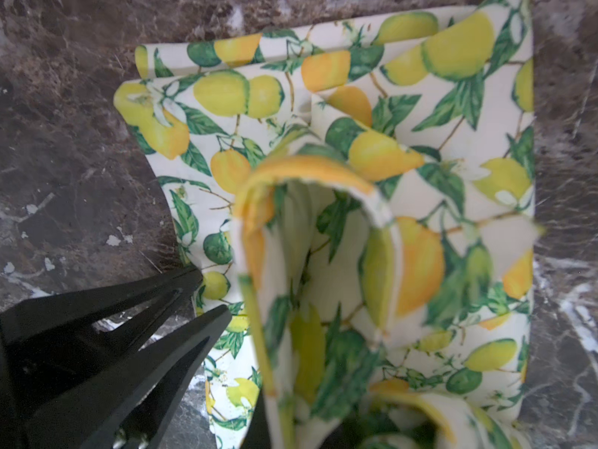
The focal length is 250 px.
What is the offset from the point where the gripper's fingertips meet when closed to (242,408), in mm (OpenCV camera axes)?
(-38, 73, 86)

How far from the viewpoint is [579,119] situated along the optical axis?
11.5 cm

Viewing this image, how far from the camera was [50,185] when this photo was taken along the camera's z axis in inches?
6.50

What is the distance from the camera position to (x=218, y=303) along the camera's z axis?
163 millimetres

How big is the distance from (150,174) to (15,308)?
84 mm

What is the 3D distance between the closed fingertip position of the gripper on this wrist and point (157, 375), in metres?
0.060

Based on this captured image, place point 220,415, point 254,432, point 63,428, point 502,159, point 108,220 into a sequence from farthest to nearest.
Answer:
point 220,415
point 108,220
point 502,159
point 63,428
point 254,432

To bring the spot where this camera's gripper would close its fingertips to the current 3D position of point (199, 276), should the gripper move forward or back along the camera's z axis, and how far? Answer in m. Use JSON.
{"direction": "forward", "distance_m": 0.061}

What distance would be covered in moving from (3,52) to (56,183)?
7.3cm

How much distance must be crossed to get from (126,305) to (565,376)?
9.79 inches

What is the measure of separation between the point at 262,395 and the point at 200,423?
0.187m

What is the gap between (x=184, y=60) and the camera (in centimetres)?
12.3

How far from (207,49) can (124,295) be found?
0.120 meters

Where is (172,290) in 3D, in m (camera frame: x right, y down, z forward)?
(-0.076, 0.037, 0.151)

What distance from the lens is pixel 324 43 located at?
11.3 centimetres

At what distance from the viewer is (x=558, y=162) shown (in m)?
0.121

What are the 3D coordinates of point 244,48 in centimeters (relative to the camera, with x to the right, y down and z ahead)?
(-2.5, -7.7, 11.6)

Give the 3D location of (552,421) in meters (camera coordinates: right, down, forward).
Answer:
(0.158, 0.114, 0.158)

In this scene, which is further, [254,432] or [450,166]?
[450,166]

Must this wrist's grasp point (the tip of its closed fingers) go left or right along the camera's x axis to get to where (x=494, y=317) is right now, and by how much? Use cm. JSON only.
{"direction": "right", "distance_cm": 10.2}

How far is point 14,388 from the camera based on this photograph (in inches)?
3.62

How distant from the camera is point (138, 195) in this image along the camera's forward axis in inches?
6.21

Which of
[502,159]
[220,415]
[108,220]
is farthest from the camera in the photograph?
[220,415]

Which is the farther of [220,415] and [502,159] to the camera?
[220,415]

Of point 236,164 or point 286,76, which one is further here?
point 236,164

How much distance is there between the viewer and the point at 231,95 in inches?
4.44

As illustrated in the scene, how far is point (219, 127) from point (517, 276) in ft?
0.529
